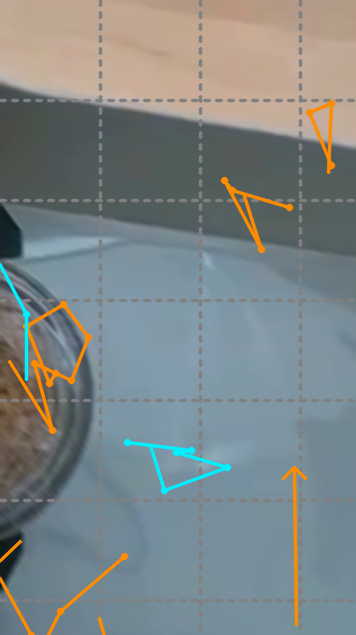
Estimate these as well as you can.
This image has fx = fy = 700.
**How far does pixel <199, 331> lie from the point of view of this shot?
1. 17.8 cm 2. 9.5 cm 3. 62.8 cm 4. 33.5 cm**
1.

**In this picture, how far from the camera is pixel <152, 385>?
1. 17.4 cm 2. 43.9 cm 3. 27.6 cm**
1.

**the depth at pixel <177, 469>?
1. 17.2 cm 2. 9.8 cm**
1.

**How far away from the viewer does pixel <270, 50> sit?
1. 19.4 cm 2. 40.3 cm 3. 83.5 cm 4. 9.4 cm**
1.

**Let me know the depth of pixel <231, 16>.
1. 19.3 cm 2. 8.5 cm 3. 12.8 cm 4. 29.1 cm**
1.

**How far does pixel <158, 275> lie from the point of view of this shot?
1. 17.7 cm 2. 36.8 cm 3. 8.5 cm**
1.

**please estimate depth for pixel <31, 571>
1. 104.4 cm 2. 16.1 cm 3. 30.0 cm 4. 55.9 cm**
2.

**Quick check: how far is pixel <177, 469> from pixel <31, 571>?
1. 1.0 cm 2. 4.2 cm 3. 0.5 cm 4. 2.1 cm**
2.

